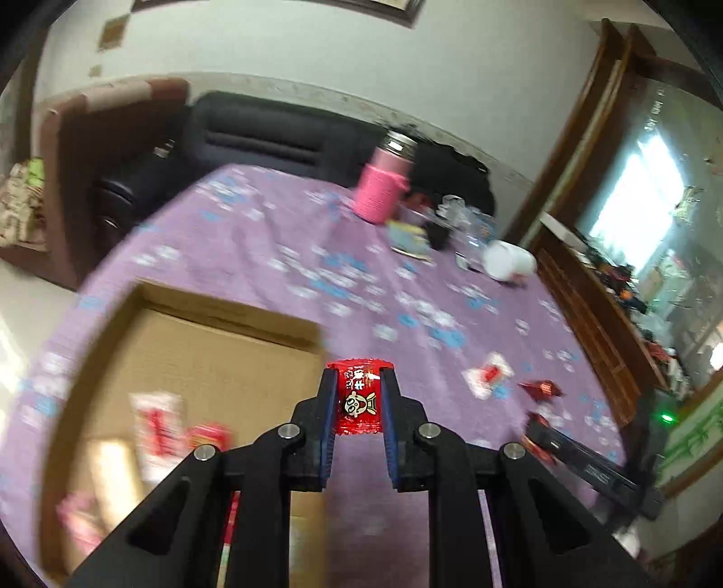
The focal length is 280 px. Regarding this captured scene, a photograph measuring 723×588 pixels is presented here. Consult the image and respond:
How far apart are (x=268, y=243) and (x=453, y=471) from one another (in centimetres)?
36.8

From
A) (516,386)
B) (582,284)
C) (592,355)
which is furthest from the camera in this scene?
(582,284)

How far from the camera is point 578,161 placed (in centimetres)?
103.4

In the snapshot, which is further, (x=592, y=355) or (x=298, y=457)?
(x=592, y=355)

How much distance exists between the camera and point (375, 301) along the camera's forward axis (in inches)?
14.40

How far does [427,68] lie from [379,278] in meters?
1.49

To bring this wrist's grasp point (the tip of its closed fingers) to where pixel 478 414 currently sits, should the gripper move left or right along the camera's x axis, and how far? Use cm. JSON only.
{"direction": "right", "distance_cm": 14.1}

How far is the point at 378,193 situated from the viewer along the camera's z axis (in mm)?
498

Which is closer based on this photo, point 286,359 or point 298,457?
point 298,457

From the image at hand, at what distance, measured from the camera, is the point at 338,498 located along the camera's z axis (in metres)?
0.18

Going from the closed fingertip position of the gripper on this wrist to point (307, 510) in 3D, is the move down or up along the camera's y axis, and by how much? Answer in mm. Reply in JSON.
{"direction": "down", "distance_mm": 114}

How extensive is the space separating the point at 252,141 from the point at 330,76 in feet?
1.89

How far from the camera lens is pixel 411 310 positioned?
373 millimetres

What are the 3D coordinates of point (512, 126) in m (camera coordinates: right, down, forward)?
(0.967, -1.120, 1.289)

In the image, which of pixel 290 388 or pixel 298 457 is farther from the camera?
pixel 290 388

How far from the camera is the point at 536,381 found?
0.37 meters

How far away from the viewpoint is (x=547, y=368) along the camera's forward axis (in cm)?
40.1

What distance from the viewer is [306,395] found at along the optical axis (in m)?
0.24

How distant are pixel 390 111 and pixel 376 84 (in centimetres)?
18.4

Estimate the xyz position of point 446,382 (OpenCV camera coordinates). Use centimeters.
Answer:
(10.3, 9.2, 30.7)

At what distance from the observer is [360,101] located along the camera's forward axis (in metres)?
1.26

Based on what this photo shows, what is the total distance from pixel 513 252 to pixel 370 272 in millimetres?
326

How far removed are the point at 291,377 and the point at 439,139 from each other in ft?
5.44

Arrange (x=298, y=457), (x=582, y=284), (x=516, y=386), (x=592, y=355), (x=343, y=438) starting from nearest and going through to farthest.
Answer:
(x=298, y=457) < (x=343, y=438) < (x=516, y=386) < (x=592, y=355) < (x=582, y=284)

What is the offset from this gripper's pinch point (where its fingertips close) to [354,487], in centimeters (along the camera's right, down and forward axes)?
(-0.3, 11.5, 6.1)

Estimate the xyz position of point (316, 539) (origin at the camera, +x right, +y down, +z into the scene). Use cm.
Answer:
(-2.8, 15.3, 13.1)

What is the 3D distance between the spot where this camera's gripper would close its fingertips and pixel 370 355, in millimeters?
169
